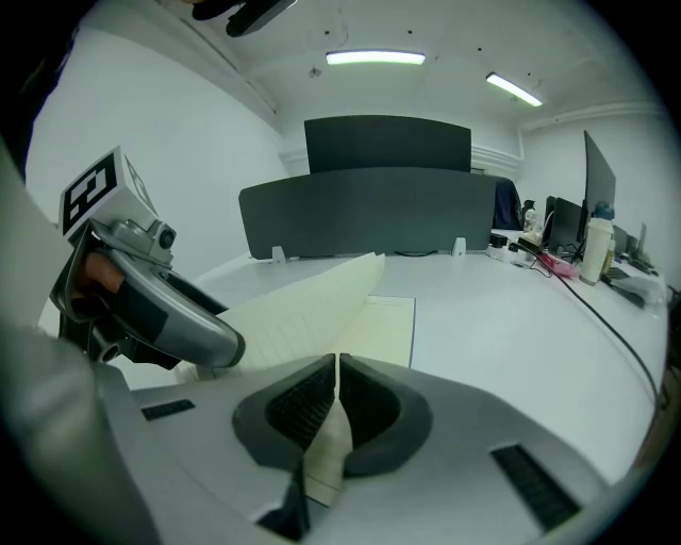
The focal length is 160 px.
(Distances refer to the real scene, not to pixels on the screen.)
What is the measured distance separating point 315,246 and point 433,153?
525 millimetres

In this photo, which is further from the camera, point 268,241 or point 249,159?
point 249,159

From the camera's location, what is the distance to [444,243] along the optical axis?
44.2cm

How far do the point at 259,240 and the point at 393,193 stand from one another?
439 millimetres

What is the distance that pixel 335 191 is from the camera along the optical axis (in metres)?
0.411

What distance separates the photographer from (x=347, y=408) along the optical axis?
9.3cm

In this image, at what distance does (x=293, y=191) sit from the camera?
419 millimetres

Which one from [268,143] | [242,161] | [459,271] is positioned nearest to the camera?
[459,271]

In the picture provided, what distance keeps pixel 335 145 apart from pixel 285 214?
283 millimetres

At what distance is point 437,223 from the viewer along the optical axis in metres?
0.418

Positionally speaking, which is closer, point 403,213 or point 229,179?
point 403,213

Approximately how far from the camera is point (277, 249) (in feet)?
1.627

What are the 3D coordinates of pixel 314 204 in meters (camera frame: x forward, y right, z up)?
(0.433, -0.075, 0.203)

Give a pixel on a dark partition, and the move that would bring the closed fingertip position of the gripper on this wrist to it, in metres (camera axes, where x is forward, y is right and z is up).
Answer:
(374,218), offset (0.330, 0.102, 0.215)

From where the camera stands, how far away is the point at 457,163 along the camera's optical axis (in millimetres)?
440

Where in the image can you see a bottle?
(602, 240)

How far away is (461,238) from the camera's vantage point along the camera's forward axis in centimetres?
42.0

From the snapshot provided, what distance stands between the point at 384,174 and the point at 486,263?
382mm

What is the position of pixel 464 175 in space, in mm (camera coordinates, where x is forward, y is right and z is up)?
(346, 353, 288)
